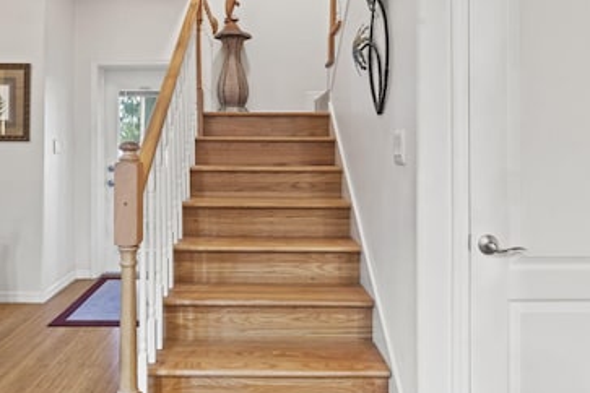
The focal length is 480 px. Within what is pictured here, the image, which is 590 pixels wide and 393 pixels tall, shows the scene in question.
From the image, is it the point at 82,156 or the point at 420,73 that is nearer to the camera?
the point at 420,73

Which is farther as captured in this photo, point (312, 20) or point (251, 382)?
point (312, 20)

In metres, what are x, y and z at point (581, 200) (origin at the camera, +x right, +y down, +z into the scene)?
(0.93, 0.00, 1.67)

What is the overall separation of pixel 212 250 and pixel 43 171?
7.02 ft

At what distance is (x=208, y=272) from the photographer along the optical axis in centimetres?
234

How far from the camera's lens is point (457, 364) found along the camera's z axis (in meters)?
1.68

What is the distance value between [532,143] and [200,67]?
233cm

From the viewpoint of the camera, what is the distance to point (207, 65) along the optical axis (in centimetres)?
408

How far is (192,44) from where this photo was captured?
9.72ft

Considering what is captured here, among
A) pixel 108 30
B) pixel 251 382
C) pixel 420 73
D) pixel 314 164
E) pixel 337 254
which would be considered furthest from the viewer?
pixel 108 30

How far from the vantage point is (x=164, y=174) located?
2.03 m

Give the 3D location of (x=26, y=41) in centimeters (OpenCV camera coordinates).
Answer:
(-212, -122, 351)

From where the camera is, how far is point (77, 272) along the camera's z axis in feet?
14.1

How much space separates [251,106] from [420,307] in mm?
2980

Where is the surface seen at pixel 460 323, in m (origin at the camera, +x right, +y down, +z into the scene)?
(0.53, 0.40, 1.66)

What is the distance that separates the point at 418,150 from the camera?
1.59 meters

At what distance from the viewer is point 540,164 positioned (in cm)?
164

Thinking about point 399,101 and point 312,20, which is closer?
point 399,101

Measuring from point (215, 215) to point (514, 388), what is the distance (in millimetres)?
1509

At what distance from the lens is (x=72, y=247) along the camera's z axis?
13.9 feet

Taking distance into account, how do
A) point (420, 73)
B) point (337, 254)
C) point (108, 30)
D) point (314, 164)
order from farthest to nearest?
point (108, 30), point (314, 164), point (337, 254), point (420, 73)

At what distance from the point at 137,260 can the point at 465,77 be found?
1276 mm

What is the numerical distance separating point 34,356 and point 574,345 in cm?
271
